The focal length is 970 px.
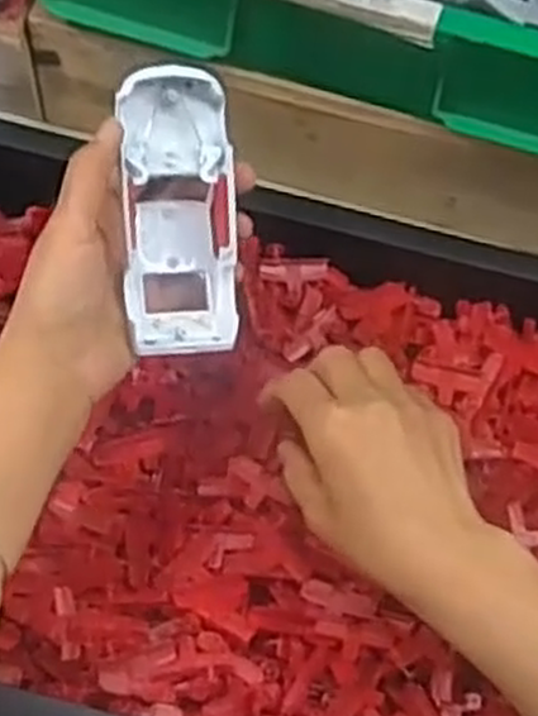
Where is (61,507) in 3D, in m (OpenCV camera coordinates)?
(-0.110, 0.080, 0.508)

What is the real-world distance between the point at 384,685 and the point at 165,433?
184 millimetres

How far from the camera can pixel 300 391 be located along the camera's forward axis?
18.69 inches

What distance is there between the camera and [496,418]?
1.753 feet

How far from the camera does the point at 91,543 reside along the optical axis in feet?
1.64

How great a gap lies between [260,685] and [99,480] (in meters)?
0.14

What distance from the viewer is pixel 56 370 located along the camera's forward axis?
1.440 ft

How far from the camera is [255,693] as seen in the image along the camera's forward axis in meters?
0.46

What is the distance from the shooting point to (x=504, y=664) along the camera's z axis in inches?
15.73

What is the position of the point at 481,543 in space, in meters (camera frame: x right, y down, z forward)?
(0.092, 0.081, 0.419)

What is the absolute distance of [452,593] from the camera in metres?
0.41

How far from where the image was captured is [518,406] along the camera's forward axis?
0.54 m

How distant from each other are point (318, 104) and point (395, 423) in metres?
0.24

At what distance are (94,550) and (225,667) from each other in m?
0.09

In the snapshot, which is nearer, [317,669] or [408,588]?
[408,588]

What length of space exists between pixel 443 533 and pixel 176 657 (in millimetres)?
145

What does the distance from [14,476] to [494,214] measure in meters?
0.37

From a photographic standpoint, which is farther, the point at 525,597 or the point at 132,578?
the point at 132,578

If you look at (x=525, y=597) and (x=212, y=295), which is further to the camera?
(x=212, y=295)

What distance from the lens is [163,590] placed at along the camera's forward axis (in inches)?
18.93

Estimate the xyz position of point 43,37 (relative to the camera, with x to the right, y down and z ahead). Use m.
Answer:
(-0.137, -0.192, 0.617)
